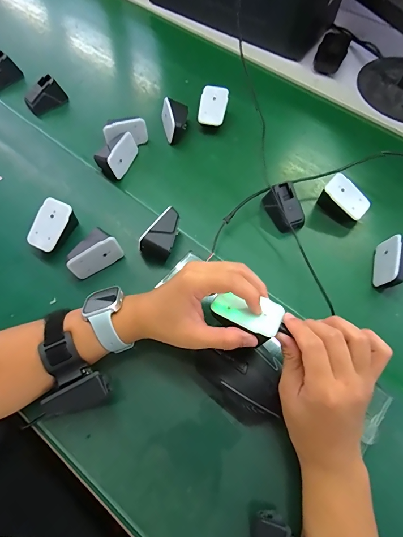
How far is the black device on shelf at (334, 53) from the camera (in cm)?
63.0
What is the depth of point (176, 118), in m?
0.524
